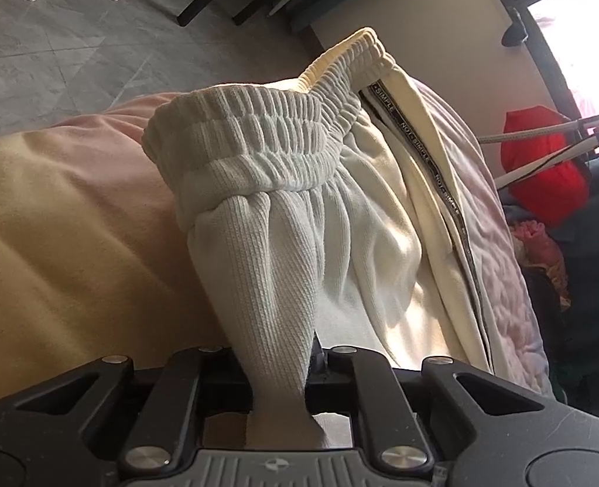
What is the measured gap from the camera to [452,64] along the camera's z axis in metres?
1.622

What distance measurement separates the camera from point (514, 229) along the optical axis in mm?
1507

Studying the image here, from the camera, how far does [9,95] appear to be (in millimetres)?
734

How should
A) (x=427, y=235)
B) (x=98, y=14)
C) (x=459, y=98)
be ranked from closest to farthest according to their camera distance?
1. (x=427, y=235)
2. (x=98, y=14)
3. (x=459, y=98)

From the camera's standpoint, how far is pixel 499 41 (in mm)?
1507

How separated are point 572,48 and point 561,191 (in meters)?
0.740

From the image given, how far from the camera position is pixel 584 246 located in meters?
1.523

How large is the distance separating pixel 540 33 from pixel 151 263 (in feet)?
6.186

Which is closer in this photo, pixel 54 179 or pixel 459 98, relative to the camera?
pixel 54 179

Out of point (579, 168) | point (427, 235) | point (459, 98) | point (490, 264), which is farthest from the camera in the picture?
point (459, 98)

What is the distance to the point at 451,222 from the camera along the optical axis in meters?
0.382

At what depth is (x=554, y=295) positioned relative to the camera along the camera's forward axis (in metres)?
1.243

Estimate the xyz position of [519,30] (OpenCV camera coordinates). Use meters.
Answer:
(0.897, -0.841, 1.444)

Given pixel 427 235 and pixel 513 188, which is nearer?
pixel 427 235

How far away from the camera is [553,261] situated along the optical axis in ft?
4.758

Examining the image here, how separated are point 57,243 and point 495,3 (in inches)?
73.38

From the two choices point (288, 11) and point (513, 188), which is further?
point (288, 11)

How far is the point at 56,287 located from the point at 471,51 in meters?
1.821

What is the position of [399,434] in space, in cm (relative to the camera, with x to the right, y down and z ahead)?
(1.7, 3.3, 6.9)

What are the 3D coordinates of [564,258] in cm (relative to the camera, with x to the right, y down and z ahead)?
(110.5, 7.3, 158.0)

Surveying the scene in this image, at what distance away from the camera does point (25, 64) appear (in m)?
0.778

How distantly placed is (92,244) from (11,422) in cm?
11.2

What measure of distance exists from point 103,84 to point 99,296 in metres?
0.981
